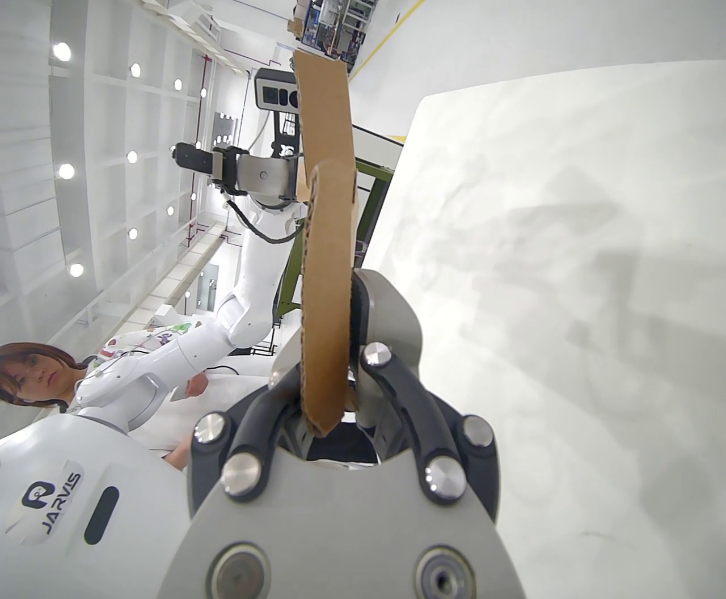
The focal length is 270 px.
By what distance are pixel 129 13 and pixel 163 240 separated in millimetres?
4206

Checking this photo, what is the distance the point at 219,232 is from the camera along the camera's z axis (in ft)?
21.066

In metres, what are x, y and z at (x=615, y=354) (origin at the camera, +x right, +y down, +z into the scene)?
(0.184, 0.048, 0.176)

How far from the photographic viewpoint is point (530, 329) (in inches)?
9.66

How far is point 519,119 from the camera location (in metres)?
0.300

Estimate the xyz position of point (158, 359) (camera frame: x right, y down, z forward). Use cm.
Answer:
(-41.4, 15.3, 55.0)

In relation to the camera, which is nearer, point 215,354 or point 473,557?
point 473,557

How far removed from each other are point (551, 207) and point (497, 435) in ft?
0.748

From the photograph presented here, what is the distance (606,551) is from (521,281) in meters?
0.215

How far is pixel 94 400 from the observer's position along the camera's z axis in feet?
1.488

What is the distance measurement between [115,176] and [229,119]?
284.3 centimetres

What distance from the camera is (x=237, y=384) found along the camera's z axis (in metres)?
0.851

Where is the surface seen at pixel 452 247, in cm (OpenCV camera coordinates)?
(13.8, -5.6, 38.4)

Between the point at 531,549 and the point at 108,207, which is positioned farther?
the point at 108,207

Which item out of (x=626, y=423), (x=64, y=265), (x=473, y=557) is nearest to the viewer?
(x=473, y=557)

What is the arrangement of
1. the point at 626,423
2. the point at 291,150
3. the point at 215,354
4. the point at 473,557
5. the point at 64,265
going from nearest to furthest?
the point at 473,557 < the point at 626,423 < the point at 291,150 < the point at 215,354 < the point at 64,265

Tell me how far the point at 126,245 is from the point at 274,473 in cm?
701.5

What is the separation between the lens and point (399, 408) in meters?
0.073

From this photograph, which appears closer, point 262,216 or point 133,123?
point 262,216

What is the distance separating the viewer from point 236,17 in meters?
4.466

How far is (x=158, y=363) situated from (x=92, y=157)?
5.670 meters

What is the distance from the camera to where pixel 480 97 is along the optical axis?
0.373 metres

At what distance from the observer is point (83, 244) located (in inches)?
173.65
